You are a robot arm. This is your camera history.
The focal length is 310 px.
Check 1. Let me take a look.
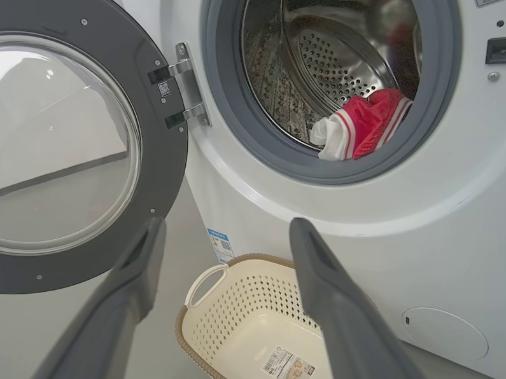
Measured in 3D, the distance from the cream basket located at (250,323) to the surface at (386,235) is 13 in.
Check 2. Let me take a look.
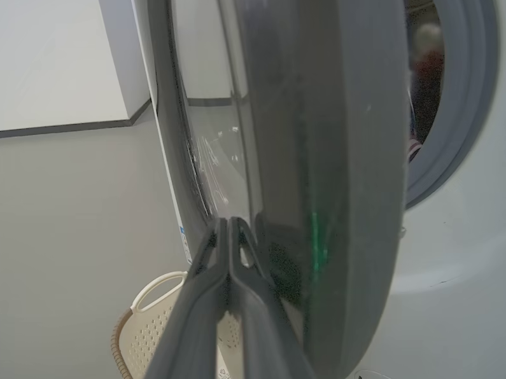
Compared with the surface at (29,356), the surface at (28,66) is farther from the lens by 33 in.
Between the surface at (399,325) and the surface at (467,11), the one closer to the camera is the surface at (467,11).
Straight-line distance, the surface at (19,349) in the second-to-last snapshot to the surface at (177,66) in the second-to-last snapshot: 29 in.
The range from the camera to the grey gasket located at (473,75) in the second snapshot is 8 in.
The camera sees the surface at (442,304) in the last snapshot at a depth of 11 in.
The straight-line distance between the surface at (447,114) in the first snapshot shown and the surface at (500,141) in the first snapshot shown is 2 in.
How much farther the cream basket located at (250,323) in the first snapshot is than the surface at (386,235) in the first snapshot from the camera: 8 in.
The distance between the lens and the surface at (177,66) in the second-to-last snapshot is 18 in.
